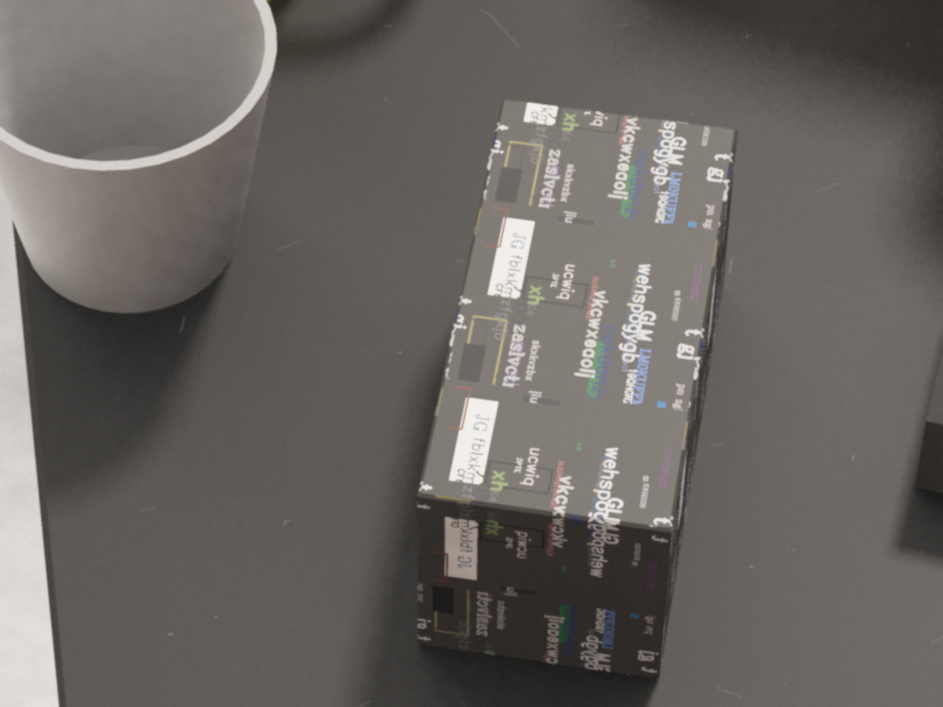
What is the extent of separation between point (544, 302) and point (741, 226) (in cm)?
11.9

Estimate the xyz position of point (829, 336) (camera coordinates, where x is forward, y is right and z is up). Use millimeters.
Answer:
(1073, 98, 5)

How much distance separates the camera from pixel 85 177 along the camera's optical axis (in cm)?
101.2

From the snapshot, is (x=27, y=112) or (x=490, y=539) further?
(x=27, y=112)

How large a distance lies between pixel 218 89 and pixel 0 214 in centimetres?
119.1

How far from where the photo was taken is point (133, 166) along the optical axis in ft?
3.31

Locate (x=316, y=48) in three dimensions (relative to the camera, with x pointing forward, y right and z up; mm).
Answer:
(1135, -45, 88)

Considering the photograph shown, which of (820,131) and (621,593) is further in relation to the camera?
(820,131)

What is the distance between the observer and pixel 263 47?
40.83 inches

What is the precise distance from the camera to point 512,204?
1013mm

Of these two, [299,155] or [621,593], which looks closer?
[621,593]

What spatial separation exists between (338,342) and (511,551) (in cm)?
12.2

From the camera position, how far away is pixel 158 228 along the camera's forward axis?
3.406 ft

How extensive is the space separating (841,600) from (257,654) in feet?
0.50

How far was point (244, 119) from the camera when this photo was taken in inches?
40.17

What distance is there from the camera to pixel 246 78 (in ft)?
3.48

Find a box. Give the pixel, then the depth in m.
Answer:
(574, 390), 0.977 m

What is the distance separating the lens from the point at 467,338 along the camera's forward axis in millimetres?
987
